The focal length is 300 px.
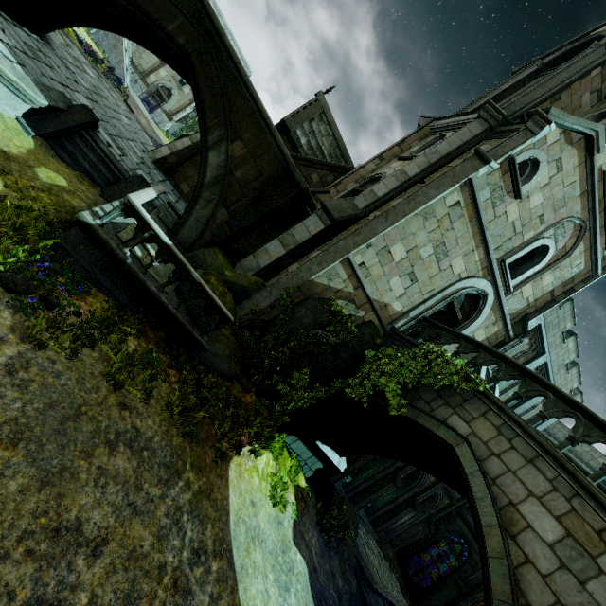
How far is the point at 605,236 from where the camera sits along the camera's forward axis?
12.2 metres

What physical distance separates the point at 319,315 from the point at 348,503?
12.3 metres

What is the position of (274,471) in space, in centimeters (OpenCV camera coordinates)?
(-90, 526, 948)

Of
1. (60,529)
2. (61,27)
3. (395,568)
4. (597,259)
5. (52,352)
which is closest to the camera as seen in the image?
(60,529)

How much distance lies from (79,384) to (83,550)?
2.36 m

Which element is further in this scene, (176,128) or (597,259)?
(176,128)

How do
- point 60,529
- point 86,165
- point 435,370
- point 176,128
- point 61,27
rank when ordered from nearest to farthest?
1. point 60,529
2. point 435,370
3. point 86,165
4. point 61,27
5. point 176,128

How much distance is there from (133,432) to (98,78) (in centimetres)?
1863

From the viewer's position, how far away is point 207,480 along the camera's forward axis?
6477 mm

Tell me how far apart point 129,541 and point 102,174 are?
9.76 m

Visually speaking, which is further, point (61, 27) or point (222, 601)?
point (61, 27)

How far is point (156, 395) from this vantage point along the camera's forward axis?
6469 mm

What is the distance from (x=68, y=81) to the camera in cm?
1047

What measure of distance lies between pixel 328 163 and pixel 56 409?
1745 centimetres

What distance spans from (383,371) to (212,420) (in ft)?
17.0

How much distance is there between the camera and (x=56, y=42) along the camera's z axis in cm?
1205

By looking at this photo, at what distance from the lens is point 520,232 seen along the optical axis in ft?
36.6

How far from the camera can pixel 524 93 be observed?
38.7ft

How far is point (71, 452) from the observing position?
4426 mm

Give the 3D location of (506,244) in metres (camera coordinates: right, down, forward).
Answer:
(7.52, -2.16, 11.22)

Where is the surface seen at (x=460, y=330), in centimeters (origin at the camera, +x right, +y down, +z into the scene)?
(625, 111, 1202)

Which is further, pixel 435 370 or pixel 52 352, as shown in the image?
pixel 435 370

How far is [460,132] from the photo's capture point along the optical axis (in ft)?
37.3
